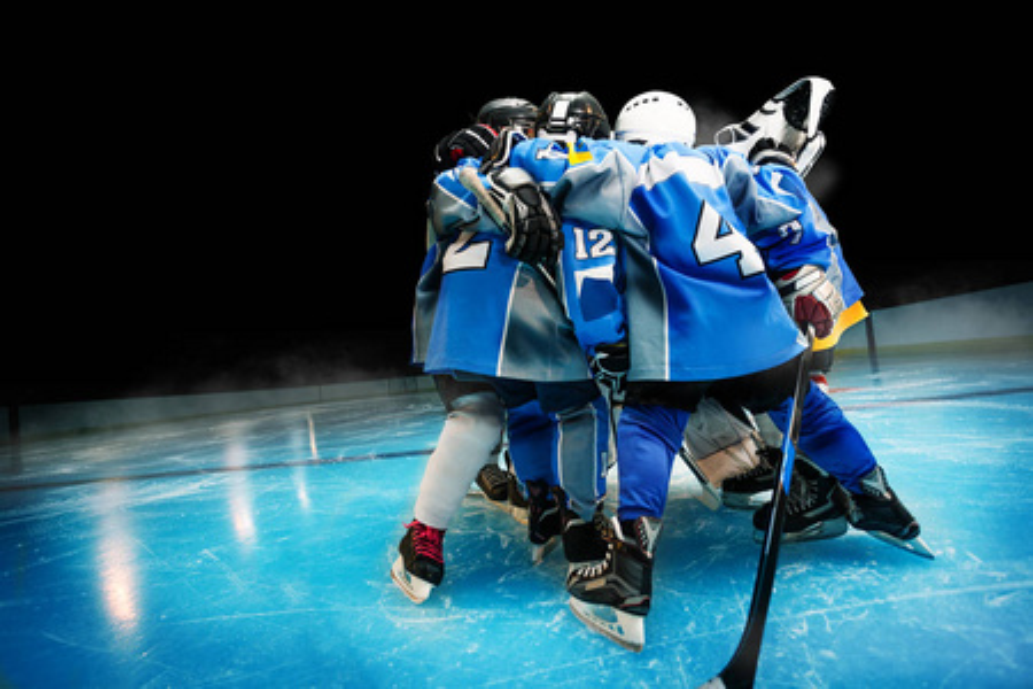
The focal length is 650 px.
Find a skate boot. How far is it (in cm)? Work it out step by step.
Position in the image: (618, 582)
Endpoints: (604, 635), (634, 520)
Size in pixels = sqrt((634 - 604)**2 + (635 - 520)**2) = 119 px
Physical size ~ 26.2 cm
Depth = focal length * physical size / size in pixels = 650 * 26.2 / 119 = 143.1 cm
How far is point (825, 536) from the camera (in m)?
1.873
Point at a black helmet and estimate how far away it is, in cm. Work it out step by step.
Position in the image: (572, 115)
Endpoints: (538, 115), (609, 120)
Size in pixels = sqrt((609 - 538)**2 + (120 - 115)**2) = 71 px
Physical size ~ 21.1 cm
Depth = focal length * physical size / size in pixels = 650 * 21.1 / 71 = 193.2 cm
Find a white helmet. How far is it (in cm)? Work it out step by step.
Position in the image: (657, 120)
Endpoints: (618, 118), (694, 120)
Size in pixels = sqrt((694 - 618)**2 + (120 - 118)**2) = 76 px
Physical size ~ 22.0 cm
Depth = focal length * physical size / size in pixels = 650 * 22.0 / 76 = 188.2 cm
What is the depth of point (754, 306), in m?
1.580
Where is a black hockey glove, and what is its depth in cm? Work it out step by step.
Position in the image: (526, 217)
Endpoints: (503, 168), (549, 265)
Size in pixels = sqrt((549 - 503)**2 + (265 - 168)**2) = 107 px
Physical size ~ 25.5 cm
Depth = focal length * physical size / size in pixels = 650 * 25.5 / 107 = 154.9 cm
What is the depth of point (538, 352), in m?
1.708
